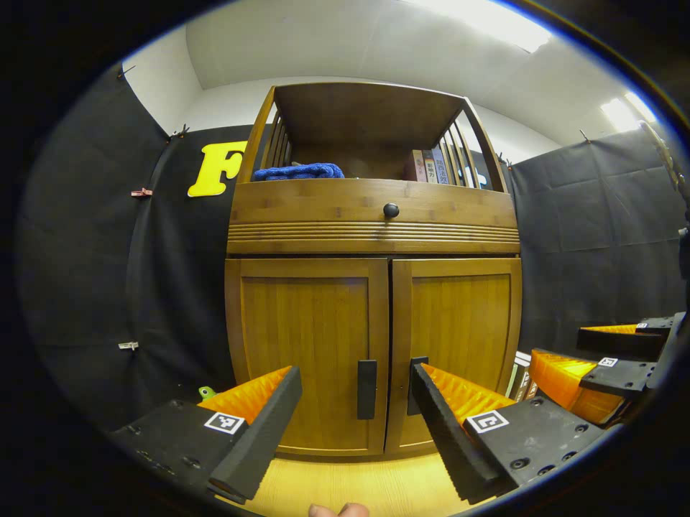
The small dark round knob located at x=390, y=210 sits 363 millimetres from the camera.
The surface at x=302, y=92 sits 494 millimetres from the camera.
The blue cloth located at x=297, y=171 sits 439 millimetres from the camera.
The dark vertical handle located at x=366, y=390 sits 317 millimetres from the camera.
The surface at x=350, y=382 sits 354 millimetres from the camera.
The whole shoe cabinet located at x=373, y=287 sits 371 millimetres from the camera.
